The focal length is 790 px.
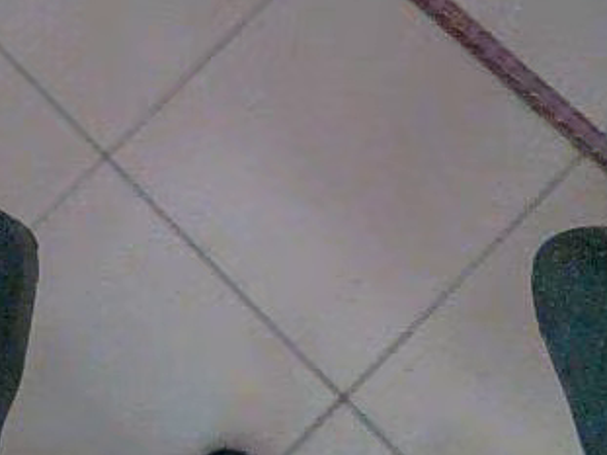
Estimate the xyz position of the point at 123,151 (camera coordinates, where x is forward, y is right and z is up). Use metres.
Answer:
(0.715, -0.171, 0.073)

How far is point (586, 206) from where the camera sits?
715mm

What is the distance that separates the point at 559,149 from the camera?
73.8 centimetres

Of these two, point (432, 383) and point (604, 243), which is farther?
point (432, 383)

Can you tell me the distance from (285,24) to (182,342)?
0.317 meters

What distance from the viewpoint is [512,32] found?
0.748 m

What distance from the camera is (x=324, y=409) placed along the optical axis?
2.246ft

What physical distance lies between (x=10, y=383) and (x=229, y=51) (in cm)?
67.3

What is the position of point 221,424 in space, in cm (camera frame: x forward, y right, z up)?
(67.6, -7.3, -17.1)

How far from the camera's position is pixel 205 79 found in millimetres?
730

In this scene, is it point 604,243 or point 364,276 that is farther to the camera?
point 364,276

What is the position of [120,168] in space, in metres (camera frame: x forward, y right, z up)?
(0.713, -0.174, 0.056)

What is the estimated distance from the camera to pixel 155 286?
69.6cm

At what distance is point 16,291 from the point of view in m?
0.091

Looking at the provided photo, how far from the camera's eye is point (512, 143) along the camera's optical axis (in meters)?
0.735

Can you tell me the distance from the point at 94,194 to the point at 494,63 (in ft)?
1.280

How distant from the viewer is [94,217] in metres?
0.703

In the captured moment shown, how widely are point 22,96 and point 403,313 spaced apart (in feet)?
1.350

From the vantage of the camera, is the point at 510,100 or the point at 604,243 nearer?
the point at 604,243

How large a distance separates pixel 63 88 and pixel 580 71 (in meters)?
0.489
